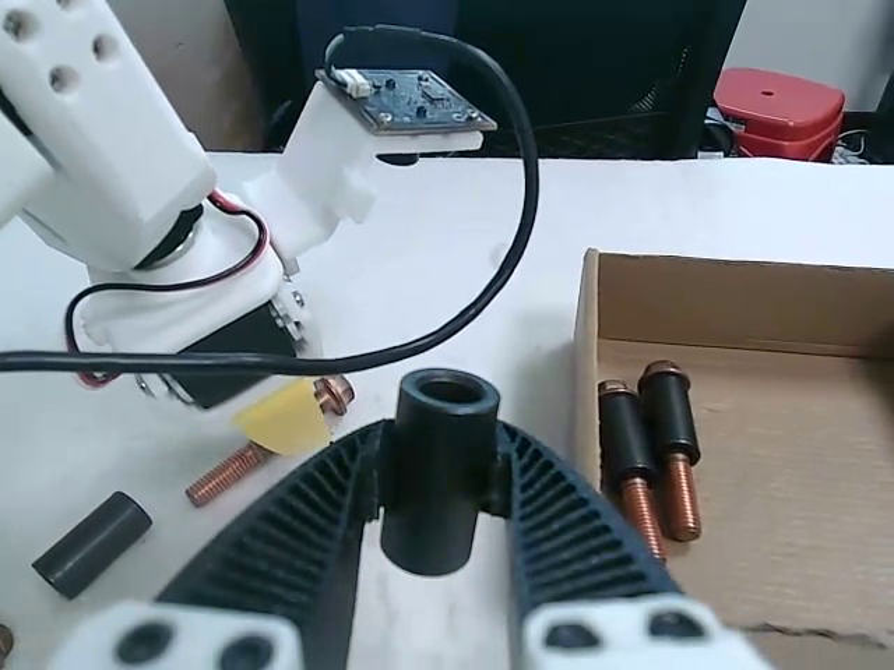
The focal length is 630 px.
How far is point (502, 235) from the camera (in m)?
0.399
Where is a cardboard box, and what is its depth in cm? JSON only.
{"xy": [782, 300], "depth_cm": 28.8}
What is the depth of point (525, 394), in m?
0.293
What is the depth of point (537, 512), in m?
0.103
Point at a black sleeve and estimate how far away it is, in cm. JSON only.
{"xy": [440, 483], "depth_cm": 12.6}
